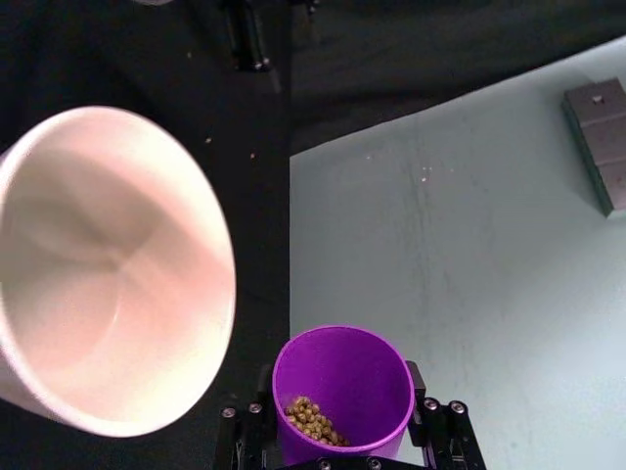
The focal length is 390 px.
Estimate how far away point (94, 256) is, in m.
0.211
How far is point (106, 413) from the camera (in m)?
0.143
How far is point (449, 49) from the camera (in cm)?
78.5
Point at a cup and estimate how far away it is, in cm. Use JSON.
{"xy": [118, 264], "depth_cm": 22.4}
